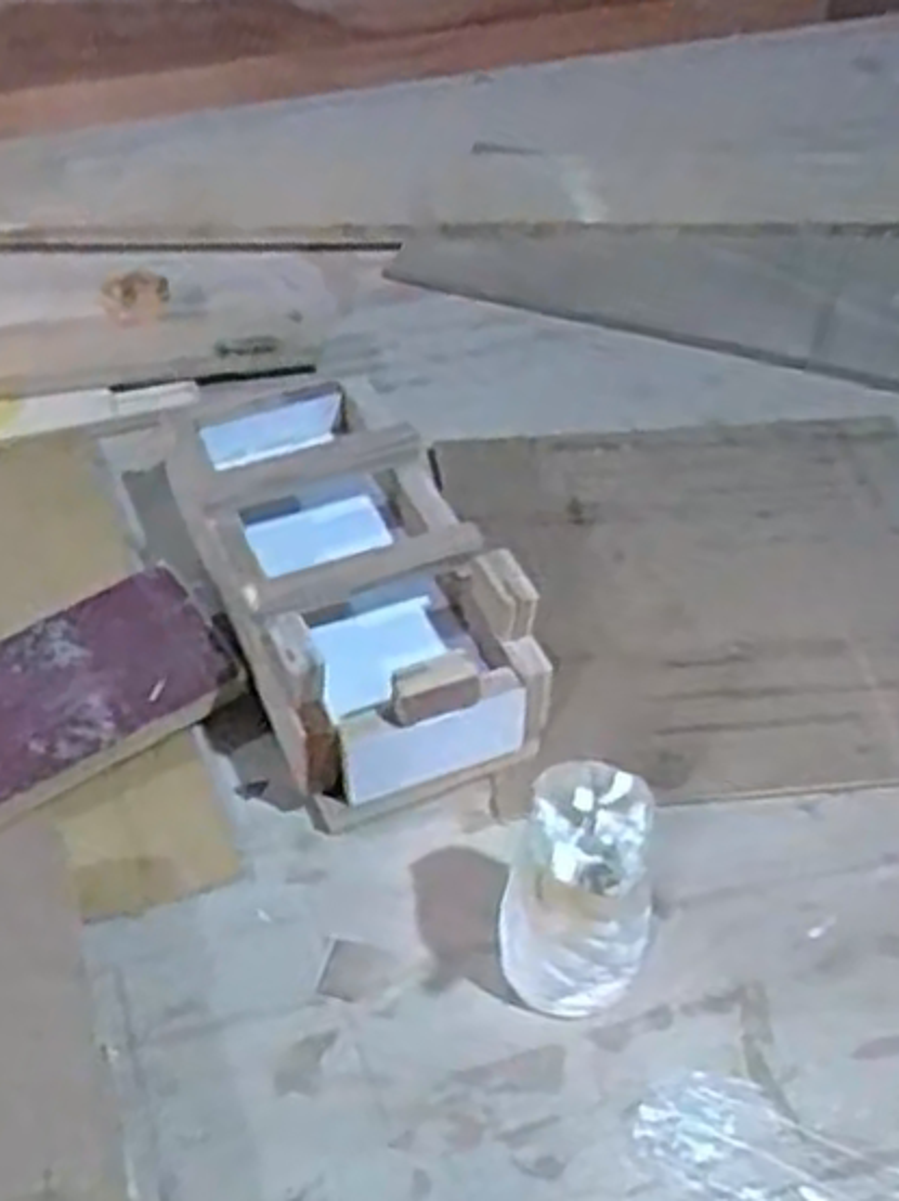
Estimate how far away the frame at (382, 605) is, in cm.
78.1
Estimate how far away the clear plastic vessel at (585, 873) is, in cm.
60.5
